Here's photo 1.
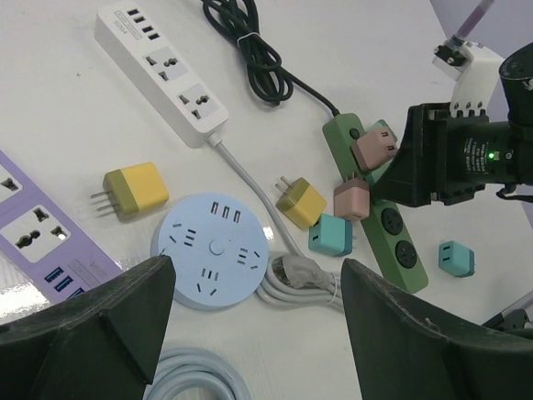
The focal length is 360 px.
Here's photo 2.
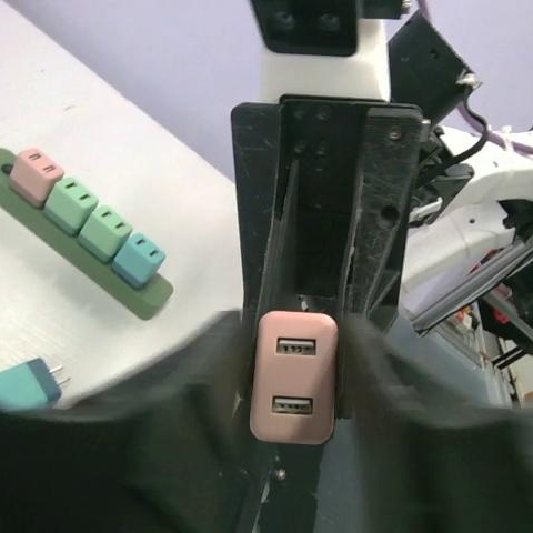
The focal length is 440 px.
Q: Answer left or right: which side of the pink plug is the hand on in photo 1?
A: left
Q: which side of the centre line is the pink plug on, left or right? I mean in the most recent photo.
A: left
